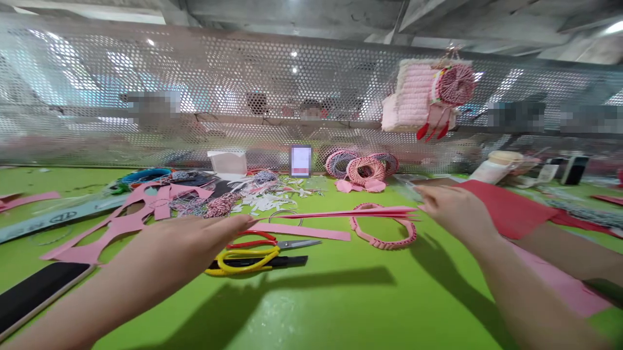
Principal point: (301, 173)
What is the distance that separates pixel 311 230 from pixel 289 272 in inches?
4.52

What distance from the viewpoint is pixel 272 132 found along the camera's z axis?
1.10m

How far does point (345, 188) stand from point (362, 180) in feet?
0.26

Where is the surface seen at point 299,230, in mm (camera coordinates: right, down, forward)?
(-4, 178, 359)

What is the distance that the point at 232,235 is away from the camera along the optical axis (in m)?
0.15

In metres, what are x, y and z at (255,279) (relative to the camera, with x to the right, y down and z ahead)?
(-0.077, 0.240, 0.262)

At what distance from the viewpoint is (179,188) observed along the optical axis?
18.60 inches

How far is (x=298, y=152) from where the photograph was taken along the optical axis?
0.56 meters

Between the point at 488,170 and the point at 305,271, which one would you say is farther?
the point at 488,170

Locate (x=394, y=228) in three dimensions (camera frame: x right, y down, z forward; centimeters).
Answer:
(23.6, 18.6, 38.8)

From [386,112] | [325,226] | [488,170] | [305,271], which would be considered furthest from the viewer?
[488,170]

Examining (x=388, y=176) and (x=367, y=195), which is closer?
(x=367, y=195)

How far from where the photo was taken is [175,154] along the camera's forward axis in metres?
0.72

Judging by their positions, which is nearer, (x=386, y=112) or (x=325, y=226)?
(x=325, y=226)

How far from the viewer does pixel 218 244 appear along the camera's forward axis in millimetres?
133

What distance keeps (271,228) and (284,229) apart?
30 millimetres

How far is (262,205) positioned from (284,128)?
0.86 metres

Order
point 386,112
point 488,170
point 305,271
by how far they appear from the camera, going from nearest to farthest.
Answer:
point 305,271, point 386,112, point 488,170

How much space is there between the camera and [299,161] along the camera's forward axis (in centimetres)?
57.9

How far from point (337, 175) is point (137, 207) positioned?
0.61 meters

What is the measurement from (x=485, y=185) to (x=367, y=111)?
57.5cm

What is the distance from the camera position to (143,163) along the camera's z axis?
0.62 metres

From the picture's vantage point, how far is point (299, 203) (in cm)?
45.8
